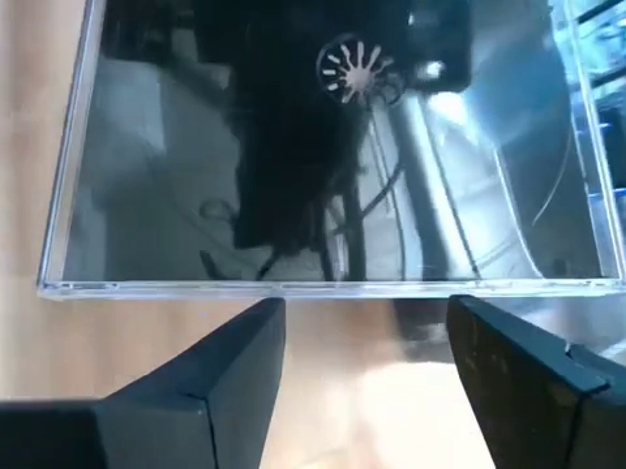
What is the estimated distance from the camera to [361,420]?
20.4 cm

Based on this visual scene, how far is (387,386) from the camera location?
22.0 centimetres

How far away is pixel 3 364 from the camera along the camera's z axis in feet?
0.419

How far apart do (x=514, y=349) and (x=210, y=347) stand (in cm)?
5.3

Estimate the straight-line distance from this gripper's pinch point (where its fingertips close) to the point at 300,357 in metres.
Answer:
0.094

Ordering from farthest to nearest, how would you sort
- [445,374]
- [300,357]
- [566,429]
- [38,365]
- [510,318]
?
1. [445,374]
2. [300,357]
3. [38,365]
4. [510,318]
5. [566,429]

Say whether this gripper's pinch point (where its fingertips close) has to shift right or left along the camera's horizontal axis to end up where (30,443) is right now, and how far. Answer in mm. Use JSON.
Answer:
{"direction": "left", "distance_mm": 39}

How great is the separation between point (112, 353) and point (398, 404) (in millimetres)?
145

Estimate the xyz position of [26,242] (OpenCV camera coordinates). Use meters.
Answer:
(-0.093, 0.003, 0.140)

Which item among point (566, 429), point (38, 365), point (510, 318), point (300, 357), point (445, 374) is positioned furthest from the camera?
point (445, 374)

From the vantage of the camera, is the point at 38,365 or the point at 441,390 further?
the point at 441,390

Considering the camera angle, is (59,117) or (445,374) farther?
(445,374)

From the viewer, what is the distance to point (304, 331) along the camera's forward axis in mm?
198

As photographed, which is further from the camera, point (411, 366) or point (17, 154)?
point (411, 366)

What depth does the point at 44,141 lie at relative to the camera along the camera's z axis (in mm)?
153

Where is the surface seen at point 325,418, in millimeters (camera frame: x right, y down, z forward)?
(6, 84, 192)

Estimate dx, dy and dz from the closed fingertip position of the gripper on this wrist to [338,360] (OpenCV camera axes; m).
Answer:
(-0.002, 0.043, 0.097)

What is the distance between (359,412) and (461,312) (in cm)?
13.1

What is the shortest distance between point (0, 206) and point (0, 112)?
0.111ft

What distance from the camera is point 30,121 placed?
5.97 inches

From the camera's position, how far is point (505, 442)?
3.02 inches

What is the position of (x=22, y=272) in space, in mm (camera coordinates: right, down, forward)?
(-93, 12, 138)

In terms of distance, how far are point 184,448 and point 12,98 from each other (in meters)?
0.152

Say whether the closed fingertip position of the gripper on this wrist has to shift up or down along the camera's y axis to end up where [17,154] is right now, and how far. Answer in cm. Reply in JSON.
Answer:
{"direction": "up", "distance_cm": 4.6}

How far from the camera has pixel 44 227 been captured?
145mm

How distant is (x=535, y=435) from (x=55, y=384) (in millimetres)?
136

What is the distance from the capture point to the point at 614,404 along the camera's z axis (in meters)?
0.051
